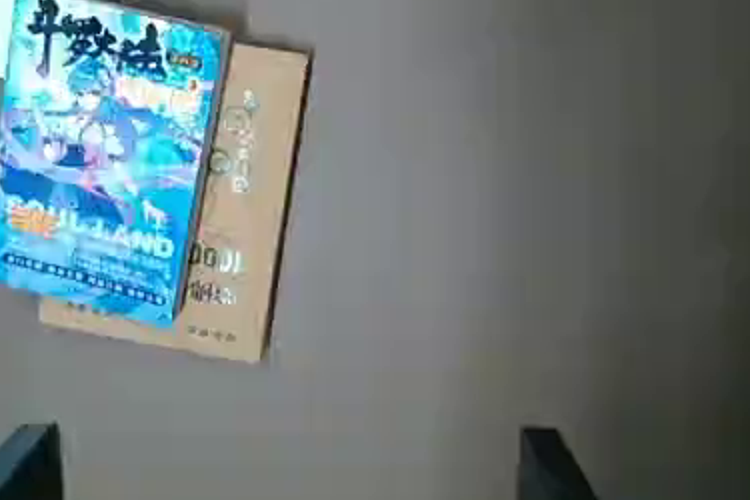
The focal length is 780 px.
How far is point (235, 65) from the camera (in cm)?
53.2
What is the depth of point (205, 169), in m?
0.534
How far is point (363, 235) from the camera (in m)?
0.567
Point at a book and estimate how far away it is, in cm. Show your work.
Pixel: (113, 87)
Edges: (69, 301), (125, 6)
Apparent size = √((125 - 69)² + (301 - 6)²) = 300 px
Physical size ≈ 21.4 cm
Distance = focal length · physical size / apparent size = 780 · 21.4 / 300 = 55.6 cm
